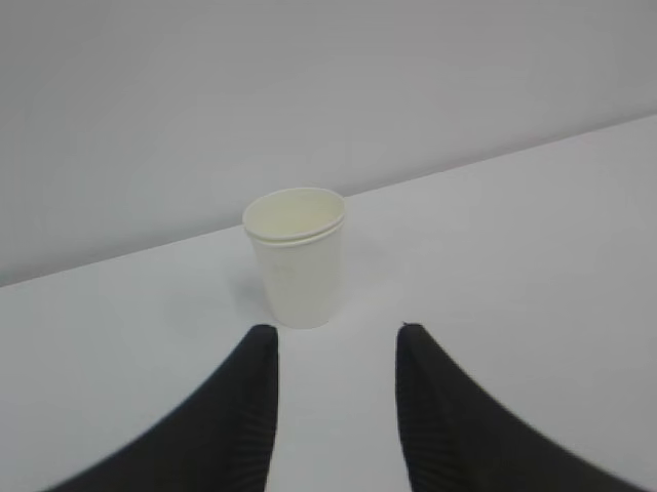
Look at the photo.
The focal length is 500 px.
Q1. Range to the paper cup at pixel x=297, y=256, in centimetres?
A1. 33.1 centimetres.

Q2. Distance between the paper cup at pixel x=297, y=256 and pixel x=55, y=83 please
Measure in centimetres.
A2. 25.4 centimetres.

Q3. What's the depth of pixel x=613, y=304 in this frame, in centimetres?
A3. 36.6 centimetres.

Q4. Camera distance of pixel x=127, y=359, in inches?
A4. 14.1 inches.

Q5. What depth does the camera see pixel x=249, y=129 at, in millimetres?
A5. 497 millimetres.

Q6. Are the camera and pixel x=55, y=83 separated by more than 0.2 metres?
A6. Yes.

